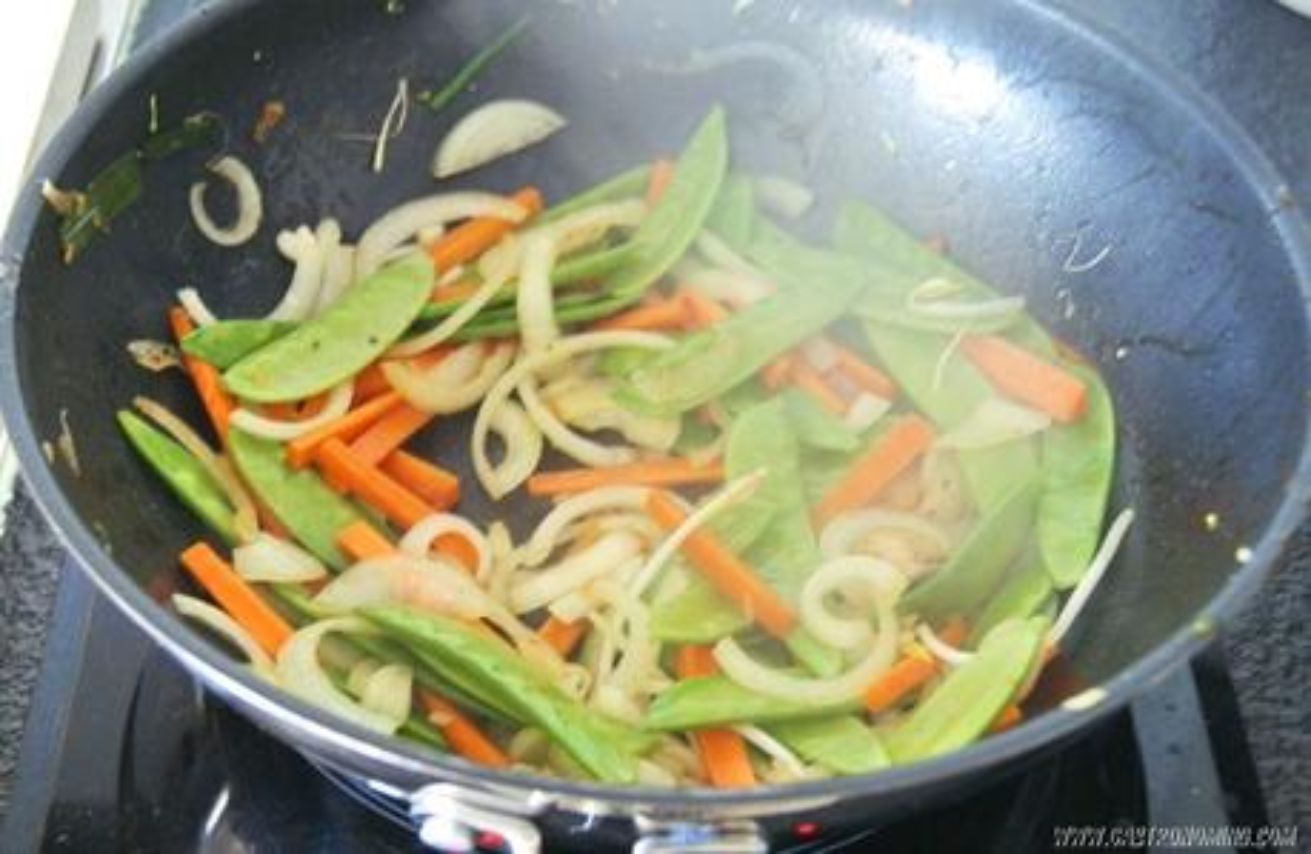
**Question:** Estimate, in the real 3D scene, the distance from the sliced onion located at (544, 364) to the white onion slice located at (424, 221). Round it.
**Answer:** around 2 in

**Question:** When you look at this photo, can you tell me which of the two, the green snow pea located at (515, 689) or the sliced onion located at (544, 364), is positioned farther away from the camera that took it?
**Answer:** the sliced onion

**Question:** Based on this photo, what's the distance between point (1061, 495) and the carrot stick located at (626, 475)? Round it.
**Answer:** around 4 in

**Question:** How far away does the carrot stick located at (626, 475) sit from the point where this was shot? Round it.
**Answer:** around 24 in

**Question:** What is the depth value of the white onion slice located at (424, 221)? Round it.
**Answer:** around 26 in

**Question:** camera to point (167, 67) distance pls
Round it.
**Answer:** around 24 in

